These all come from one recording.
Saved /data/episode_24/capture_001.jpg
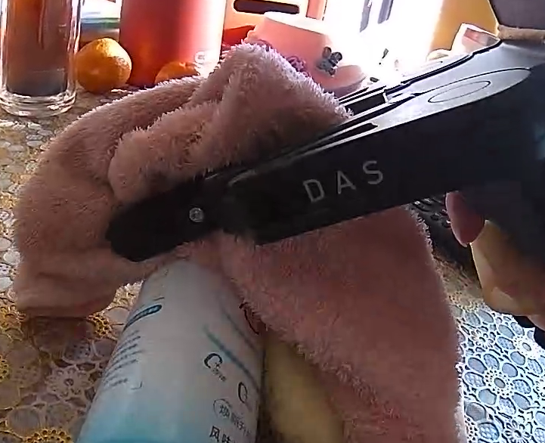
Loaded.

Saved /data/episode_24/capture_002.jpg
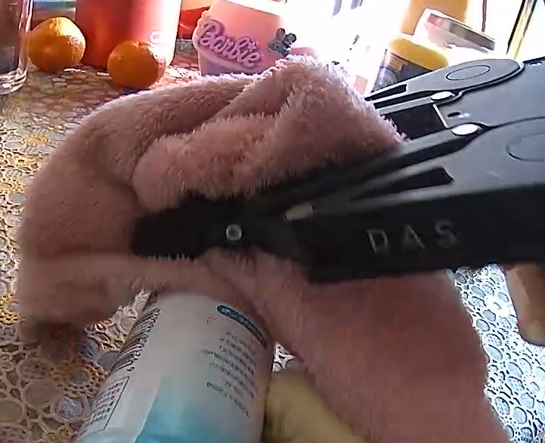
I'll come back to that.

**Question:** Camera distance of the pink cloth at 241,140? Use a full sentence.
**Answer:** The camera is separated from the pink cloth at 241,140 by 15.2 cm.

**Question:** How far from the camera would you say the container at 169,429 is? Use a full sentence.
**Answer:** The camera is separated from the container at 169,429 by 10.6 cm.

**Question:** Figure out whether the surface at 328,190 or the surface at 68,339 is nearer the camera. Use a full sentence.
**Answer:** Out of the surface at 68,339 and the surface at 328,190, closest to the camera is the surface at 328,190.

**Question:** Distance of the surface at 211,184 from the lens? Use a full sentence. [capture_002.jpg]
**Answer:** From the lens, the surface at 211,184 is about 15.4 cm away.

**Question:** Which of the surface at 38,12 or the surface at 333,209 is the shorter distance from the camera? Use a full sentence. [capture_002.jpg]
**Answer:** Between the surface at 38,12 and the surface at 333,209, the lens is nearest to the surface at 333,209.

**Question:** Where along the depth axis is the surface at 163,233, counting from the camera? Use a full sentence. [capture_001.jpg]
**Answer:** The surface at 163,233 is at a depth of 17.5 cm.

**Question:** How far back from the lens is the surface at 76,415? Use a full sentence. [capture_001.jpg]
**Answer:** The depth of the surface at 76,415 is 18.3 cm.

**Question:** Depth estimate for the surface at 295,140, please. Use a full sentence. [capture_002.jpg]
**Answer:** Seen from the camera, the surface at 295,140 lies at a depth of 14.5 cm.

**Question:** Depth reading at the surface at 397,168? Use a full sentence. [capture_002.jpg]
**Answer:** The z-distance from the camera to the surface at 397,168 is 14.4 cm.

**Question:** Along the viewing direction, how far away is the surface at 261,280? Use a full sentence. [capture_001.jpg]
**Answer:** The camera sees the surface at 261,280 at a depth of 16.2 cm.

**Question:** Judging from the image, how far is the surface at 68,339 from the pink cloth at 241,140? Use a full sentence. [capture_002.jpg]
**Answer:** The 3D distance between the surface at 68,339 and the pink cloth at 241,140 comes to 11.4 cm.

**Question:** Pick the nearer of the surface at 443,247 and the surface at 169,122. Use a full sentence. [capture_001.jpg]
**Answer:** Checking the surface at 443,247 against the surface at 169,122, the one with less depth is the surface at 169,122.

